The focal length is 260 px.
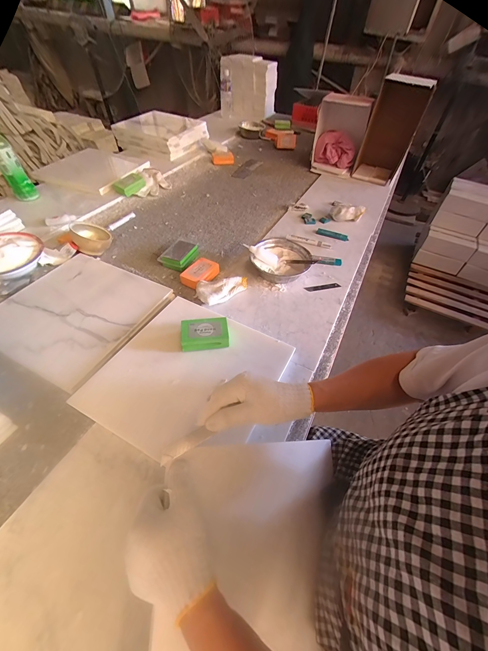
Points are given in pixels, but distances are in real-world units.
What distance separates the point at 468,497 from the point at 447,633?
0.259ft

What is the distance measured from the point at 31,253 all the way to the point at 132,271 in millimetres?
230

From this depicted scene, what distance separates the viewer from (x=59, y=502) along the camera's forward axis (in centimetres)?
37.4

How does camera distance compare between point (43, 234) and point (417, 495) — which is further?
point (43, 234)

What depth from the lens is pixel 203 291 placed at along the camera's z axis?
2.069 ft

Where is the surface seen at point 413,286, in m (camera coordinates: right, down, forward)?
(1.200, -0.267, 1.765)

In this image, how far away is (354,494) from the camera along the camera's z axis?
0.279 m

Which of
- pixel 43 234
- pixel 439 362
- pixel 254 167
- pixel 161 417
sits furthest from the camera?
pixel 254 167

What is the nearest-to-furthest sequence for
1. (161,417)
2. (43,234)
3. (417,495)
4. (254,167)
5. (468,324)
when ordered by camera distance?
(417,495) < (161,417) < (43,234) < (254,167) < (468,324)

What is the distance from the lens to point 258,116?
1.637 meters

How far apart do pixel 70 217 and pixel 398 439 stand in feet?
3.282

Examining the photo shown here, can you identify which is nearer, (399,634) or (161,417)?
(399,634)

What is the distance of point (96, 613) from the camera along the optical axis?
301 millimetres

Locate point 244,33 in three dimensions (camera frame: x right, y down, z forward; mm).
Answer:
(23, -2047, 1944)

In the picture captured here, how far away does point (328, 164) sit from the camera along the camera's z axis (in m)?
1.173

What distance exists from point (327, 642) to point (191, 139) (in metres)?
1.600

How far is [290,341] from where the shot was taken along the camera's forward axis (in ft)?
1.868

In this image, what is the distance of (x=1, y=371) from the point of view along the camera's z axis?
51.4 cm

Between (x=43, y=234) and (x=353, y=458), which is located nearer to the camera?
(x=353, y=458)

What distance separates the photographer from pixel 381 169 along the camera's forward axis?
1202 mm

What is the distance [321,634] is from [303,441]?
0.240 m

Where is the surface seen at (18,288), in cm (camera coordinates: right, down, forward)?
(-53.2, -8.4, 65.9)

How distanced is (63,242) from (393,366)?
2.807ft
